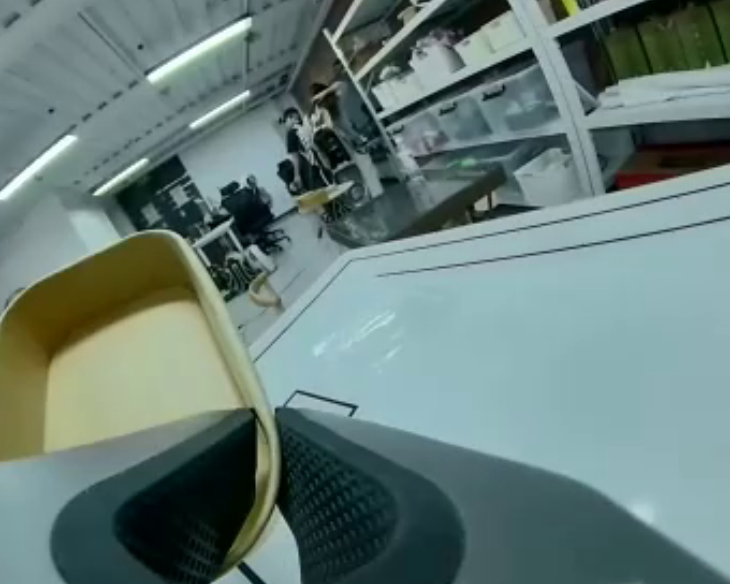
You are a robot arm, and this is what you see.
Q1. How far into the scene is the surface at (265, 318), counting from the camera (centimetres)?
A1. It's roughly 271.6 centimetres from the lens.

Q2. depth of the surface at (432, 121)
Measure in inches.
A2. Close to 85.9 inches.

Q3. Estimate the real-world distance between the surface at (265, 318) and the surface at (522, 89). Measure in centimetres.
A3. About 243.6 centimetres, straight-line.

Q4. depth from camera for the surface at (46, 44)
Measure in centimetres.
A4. Looks like 124.0 centimetres.

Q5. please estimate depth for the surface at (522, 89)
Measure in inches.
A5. Roughly 57.3 inches from the viewpoint.

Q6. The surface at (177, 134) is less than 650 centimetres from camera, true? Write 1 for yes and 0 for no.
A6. 1

